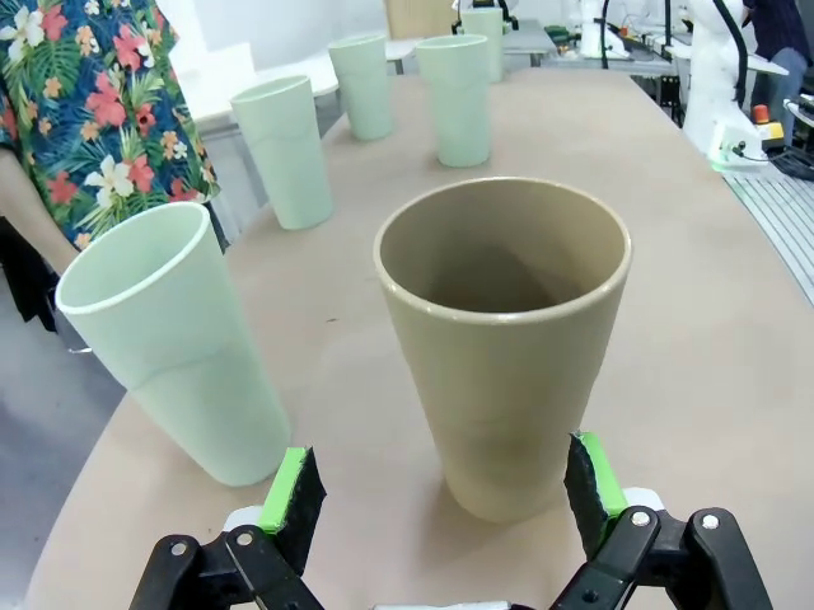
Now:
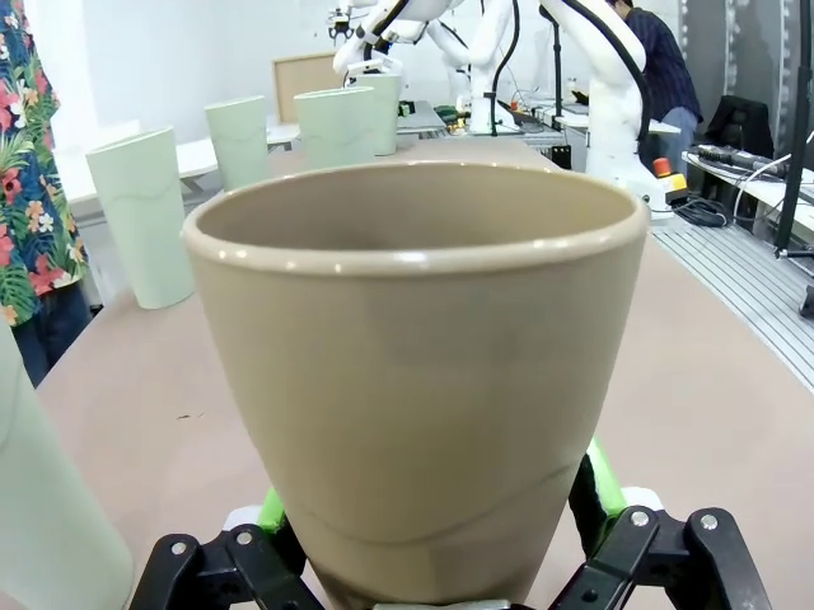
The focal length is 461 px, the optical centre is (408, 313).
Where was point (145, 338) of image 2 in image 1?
[290, 254]
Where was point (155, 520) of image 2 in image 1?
[307, 395]
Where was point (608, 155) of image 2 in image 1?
[708, 99]
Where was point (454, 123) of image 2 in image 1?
[565, 45]
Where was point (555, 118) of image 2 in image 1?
[664, 47]
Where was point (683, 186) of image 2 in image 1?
[780, 135]
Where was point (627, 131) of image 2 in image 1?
[726, 78]
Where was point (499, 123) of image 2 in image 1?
[608, 49]
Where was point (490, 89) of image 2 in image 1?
[600, 15]
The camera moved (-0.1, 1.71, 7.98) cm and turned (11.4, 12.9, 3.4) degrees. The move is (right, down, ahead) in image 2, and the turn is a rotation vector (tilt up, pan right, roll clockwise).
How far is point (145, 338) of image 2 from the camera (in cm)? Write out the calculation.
Same point in image 1: (290, 254)
Lens distortion: too large to triangulate
Depth by eye ~ 35.5 cm
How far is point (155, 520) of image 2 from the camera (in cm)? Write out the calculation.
Same point in image 1: (307, 395)
Lens distortion: too large to triangulate
Depth by eye ~ 19.9 cm
